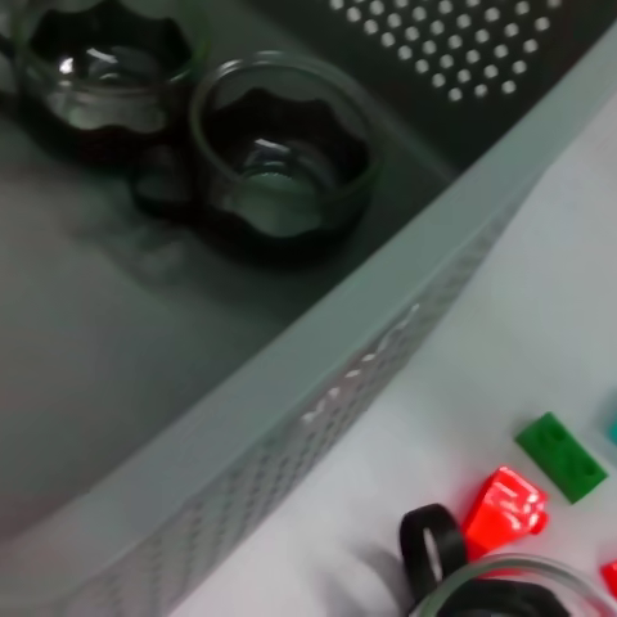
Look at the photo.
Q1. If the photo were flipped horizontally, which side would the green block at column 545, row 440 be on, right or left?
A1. Left.

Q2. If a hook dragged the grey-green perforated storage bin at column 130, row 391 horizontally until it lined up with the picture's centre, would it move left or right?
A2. Right.

